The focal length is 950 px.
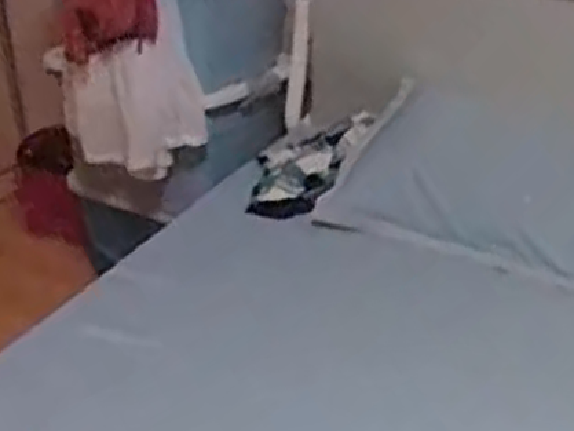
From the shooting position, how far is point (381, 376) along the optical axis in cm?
166.0

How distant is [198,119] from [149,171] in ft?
0.578

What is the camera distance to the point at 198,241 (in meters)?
1.750

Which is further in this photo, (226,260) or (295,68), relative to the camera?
(295,68)

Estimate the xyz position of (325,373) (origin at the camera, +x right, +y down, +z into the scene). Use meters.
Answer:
(0.068, 0.277, 1.669)

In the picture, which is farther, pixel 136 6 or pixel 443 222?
pixel 136 6

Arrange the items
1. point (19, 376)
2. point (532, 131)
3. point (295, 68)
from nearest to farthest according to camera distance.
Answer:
1. point (19, 376)
2. point (532, 131)
3. point (295, 68)

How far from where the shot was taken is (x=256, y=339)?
168.6 centimetres

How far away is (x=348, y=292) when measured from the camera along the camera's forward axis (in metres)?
1.696

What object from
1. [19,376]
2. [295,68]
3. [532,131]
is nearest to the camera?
[19,376]

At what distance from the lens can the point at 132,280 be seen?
5.588 ft

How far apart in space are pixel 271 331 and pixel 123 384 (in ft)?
0.883

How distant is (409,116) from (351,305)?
1.359ft

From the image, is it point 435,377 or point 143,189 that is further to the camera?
point 143,189

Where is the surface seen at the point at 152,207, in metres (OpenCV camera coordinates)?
(-0.303, -0.019, 2.162)

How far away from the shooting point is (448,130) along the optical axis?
1.794 m

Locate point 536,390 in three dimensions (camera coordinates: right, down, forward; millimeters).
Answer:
(423, 297, 1605)

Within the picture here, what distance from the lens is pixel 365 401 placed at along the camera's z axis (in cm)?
166.1

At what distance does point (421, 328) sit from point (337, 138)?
0.463 metres

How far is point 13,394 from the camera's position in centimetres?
157.9

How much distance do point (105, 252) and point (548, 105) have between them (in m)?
1.160

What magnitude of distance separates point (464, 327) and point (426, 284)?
0.103 meters

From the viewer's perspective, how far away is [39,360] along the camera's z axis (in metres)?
1.609
